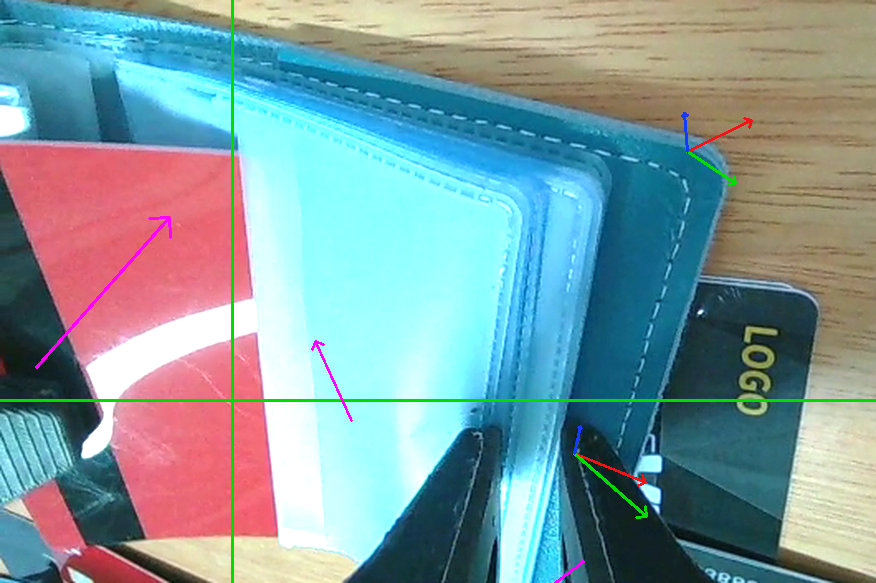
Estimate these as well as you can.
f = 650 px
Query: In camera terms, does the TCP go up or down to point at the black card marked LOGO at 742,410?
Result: up
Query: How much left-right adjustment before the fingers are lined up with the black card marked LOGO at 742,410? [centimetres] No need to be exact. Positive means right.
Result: 3
